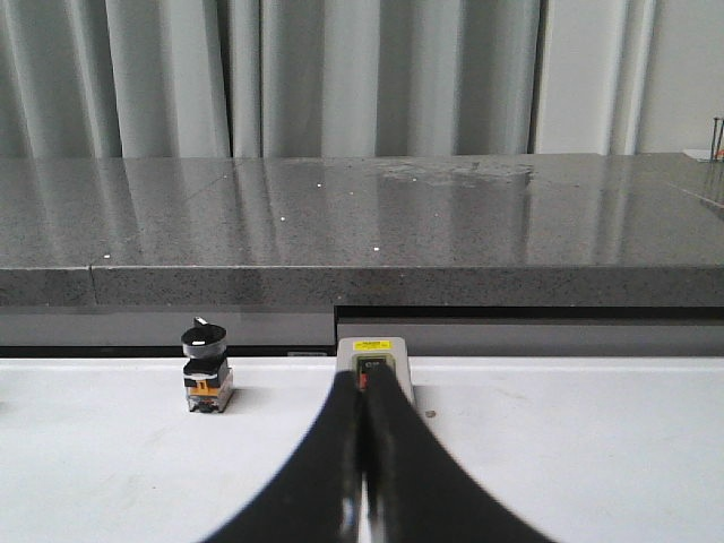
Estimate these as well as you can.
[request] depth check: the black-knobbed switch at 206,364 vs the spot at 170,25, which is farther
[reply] I think the spot at 170,25.
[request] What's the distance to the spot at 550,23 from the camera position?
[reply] 101.8 cm, roughly.
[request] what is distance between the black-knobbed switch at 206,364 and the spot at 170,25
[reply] Around 81.3 cm.
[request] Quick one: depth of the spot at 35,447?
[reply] That's 42.2 cm.
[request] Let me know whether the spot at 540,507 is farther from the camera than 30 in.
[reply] no
